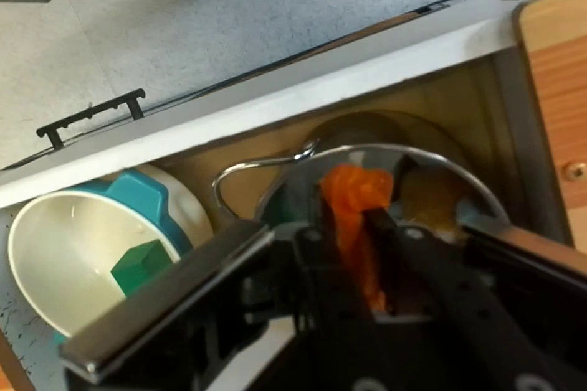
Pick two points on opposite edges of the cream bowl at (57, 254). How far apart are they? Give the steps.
Real size ≈ 12.9 cm
Edge pixels: (20, 291), (176, 179)
Apparent size = √((176 − 20)² + (291 − 179)²) = 192 px
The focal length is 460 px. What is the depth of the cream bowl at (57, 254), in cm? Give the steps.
Distance = focal length × real size / apparent size = 460 × 12.9 / 192 = 30.9 cm
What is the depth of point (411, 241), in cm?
11.8
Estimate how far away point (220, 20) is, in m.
0.769
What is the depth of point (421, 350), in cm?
8.5
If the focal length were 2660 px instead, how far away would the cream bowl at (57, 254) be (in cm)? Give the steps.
Distance = focal length × real size / apparent size = 2660 × 12.9 / 192 = 178.7 cm
